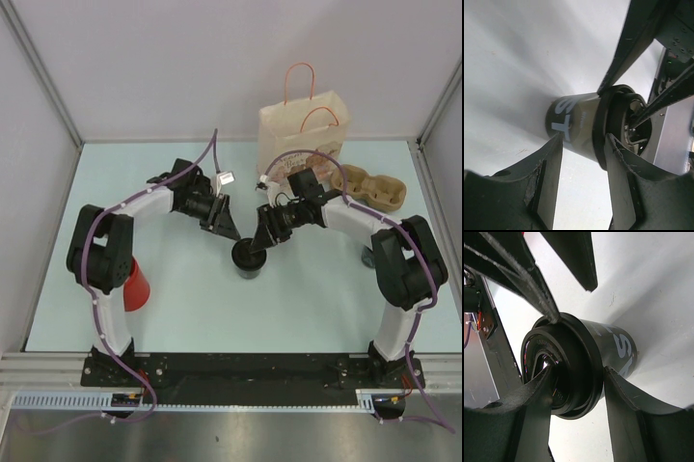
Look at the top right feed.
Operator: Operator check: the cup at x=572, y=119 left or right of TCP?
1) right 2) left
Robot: 2
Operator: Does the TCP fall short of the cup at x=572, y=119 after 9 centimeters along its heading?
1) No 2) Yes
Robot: 1
